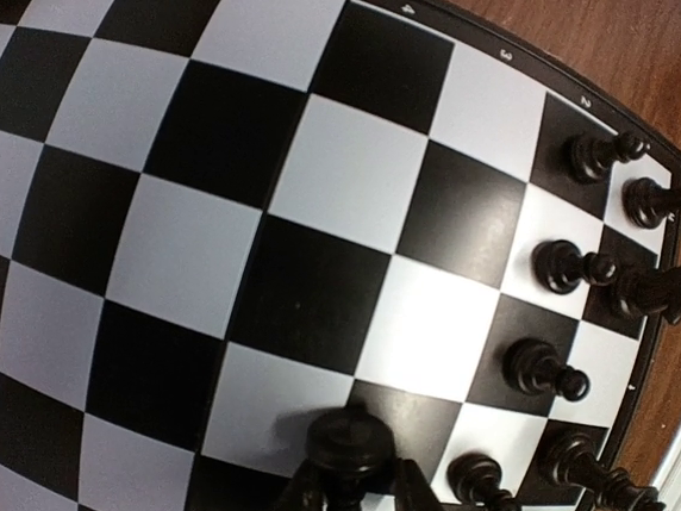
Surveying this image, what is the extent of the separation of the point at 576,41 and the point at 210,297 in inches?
6.30

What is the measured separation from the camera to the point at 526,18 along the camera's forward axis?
122 mm

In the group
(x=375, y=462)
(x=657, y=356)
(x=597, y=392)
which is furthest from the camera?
(x=657, y=356)

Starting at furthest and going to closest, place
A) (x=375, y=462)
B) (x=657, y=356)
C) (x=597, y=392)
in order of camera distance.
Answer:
1. (x=657, y=356)
2. (x=597, y=392)
3. (x=375, y=462)

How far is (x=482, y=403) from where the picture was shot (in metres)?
0.100

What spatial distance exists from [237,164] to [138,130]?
0.028m

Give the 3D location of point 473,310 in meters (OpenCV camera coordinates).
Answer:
(0.034, 0.014, 0.100)

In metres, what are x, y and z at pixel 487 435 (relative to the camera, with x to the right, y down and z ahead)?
(0.041, 0.051, 0.100)

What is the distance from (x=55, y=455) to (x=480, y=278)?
0.128 metres

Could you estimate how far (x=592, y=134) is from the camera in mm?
107

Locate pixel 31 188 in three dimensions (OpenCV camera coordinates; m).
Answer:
(-0.081, -0.018, 0.083)

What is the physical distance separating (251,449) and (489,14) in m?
0.157

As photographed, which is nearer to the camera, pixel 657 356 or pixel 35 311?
pixel 35 311

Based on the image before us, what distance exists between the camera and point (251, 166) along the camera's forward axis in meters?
0.092

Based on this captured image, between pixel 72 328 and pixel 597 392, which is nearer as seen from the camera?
pixel 72 328

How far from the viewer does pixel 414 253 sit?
0.097 metres

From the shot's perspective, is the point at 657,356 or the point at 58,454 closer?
the point at 58,454

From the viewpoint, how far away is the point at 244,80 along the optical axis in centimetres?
9.2

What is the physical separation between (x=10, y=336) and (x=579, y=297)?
0.534 feet

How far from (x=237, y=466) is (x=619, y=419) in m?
0.126

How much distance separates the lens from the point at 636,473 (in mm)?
132

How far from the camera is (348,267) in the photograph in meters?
0.095

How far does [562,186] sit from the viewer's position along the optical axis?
0.104 m
